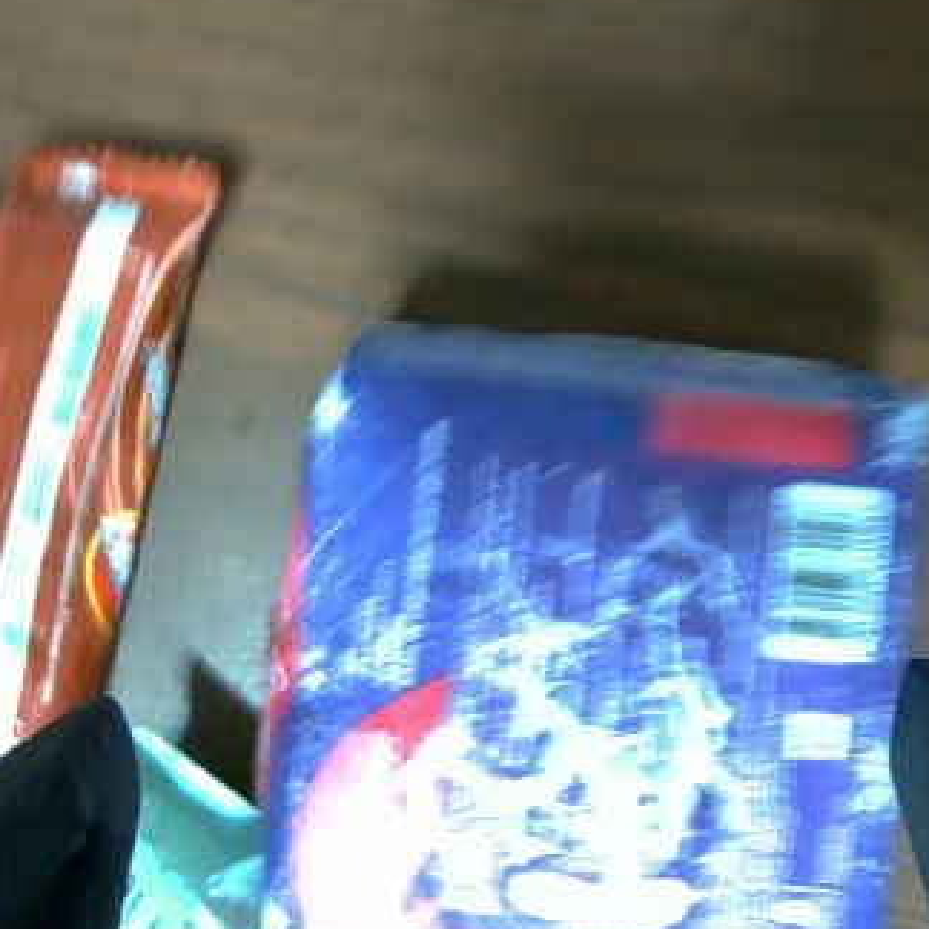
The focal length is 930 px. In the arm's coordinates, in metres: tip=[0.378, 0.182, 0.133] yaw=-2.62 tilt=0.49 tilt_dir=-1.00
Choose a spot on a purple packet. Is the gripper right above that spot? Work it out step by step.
Purple packet: at (592, 632)
Spot straight below the gripper: (501, 641)
Offset right in the picture ≈ 0.016 m
Offset up in the picture ≈ 0.002 m
Picture right, in the arm's axes = (cos(yaw), sin(yaw)) = (cos(-2.62), sin(-2.62)) = (-0.867, -0.498)
Picture up, in the arm's axes = (-sin(yaw), cos(yaw)) = (0.498, -0.867)
Move = offset right × picture right + offset up × picture up = 0.016 × (-0.867, -0.498) + 0.002 × (0.498, -0.867) = (-0.013, -0.010) m
Target = tip + move = (0.378, 0.182) + (-0.013, -0.010) = (0.365, 0.172) m
Distance to move = √((-0.013)² + (-0.010)²) = 0.016 m
Lined up (within 0.02 m)? 0.016 < 0.02, so yes
